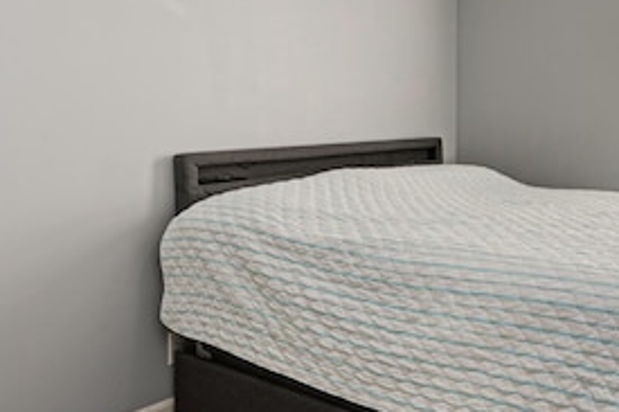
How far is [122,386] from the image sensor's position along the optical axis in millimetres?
2731

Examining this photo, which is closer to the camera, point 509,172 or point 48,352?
point 48,352

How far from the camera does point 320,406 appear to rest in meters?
2.19

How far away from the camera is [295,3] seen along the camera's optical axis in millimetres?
3068

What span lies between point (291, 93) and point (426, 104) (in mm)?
1032

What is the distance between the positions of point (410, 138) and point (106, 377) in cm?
188

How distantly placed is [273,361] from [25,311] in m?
0.82

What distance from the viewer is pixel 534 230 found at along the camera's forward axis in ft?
6.57

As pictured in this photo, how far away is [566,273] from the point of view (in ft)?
5.08

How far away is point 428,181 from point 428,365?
46.2 inches

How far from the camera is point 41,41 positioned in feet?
7.75

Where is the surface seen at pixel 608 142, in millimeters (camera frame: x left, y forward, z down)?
(-1578, 3288, -322)

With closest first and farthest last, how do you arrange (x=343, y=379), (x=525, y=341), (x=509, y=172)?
(x=525, y=341), (x=343, y=379), (x=509, y=172)

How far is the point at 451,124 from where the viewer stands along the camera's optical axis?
3.97 m

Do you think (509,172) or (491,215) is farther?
(509,172)

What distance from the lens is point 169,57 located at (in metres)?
2.68

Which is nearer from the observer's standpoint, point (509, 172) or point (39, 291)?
point (39, 291)

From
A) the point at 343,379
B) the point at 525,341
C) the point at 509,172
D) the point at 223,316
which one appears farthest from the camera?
the point at 509,172

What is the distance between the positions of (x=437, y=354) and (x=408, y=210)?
693mm

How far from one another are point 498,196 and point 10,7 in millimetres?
1876

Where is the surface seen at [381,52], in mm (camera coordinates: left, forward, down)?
(-389, 3497, -817)

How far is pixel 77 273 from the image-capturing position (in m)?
2.56

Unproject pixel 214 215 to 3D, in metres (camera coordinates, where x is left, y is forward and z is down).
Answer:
(0.31, 2.48, 0.02)
